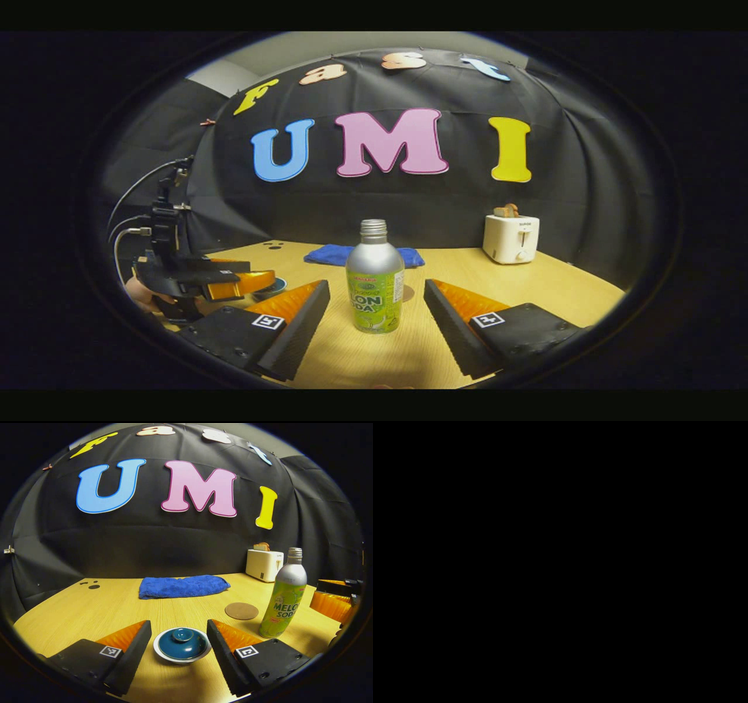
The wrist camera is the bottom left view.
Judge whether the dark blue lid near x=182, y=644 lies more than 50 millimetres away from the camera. yes
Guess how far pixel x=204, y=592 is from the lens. 421 millimetres
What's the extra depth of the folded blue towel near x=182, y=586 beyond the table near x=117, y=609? 152 millimetres
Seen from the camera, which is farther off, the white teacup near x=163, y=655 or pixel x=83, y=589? pixel x=83, y=589
